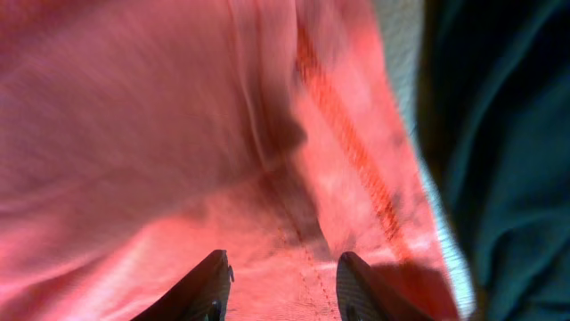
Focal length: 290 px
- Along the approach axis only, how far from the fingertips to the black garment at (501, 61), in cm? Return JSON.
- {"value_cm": 0.5}
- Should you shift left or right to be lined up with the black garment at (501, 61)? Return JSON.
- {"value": "right"}
